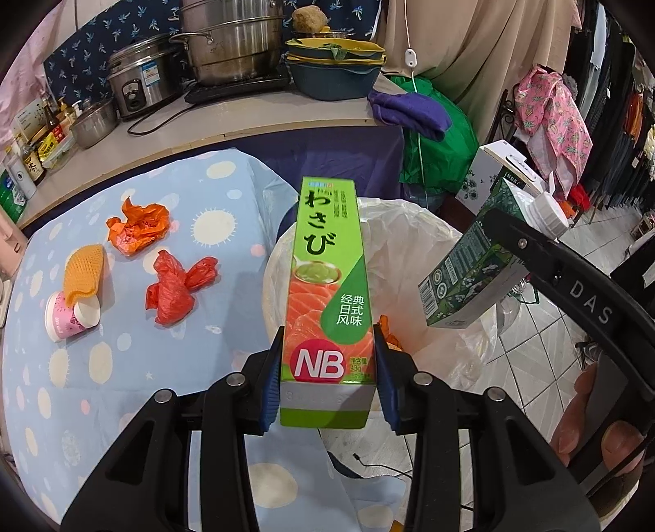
[INFO] scrunched red plastic bag position in the image: (x=176, y=287)
[INFO] depth to the crumpled orange wrapper at pixel (x=137, y=225): 29 cm
